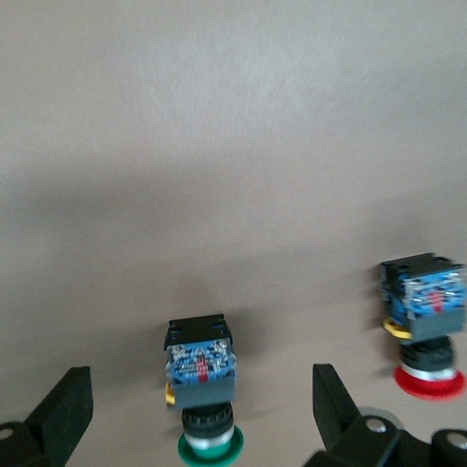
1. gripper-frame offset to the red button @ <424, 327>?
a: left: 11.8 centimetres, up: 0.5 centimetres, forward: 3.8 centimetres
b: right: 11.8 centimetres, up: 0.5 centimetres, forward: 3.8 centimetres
b
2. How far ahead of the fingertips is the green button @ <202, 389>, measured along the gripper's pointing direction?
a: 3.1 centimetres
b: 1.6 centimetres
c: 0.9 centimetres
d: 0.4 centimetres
a
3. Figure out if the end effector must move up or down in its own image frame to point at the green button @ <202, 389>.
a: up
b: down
b
